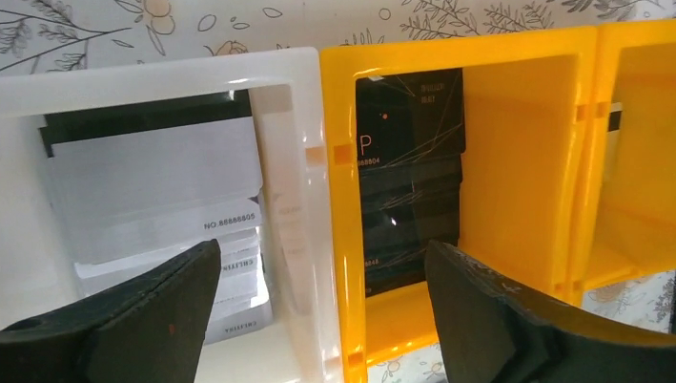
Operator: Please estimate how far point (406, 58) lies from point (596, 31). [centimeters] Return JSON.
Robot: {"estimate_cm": 8.7}
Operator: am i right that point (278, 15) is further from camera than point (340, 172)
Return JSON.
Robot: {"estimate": true}
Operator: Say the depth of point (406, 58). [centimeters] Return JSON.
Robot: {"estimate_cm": 14.0}
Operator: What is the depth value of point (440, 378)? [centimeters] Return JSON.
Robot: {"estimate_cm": 31.4}
